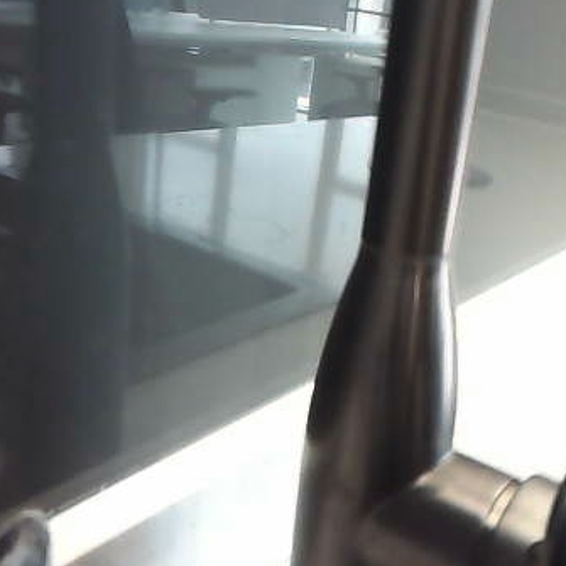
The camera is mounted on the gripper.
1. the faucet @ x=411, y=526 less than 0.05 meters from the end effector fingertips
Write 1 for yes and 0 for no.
0
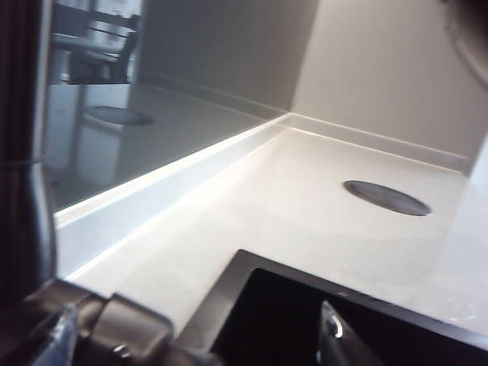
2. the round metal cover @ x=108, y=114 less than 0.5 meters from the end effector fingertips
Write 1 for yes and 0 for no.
1
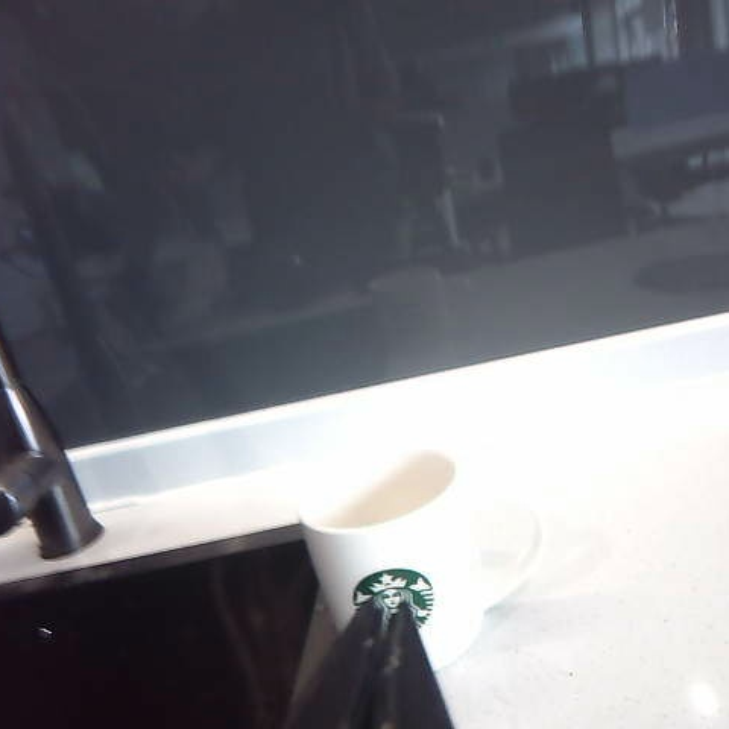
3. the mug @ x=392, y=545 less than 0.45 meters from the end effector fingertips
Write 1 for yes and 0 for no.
1
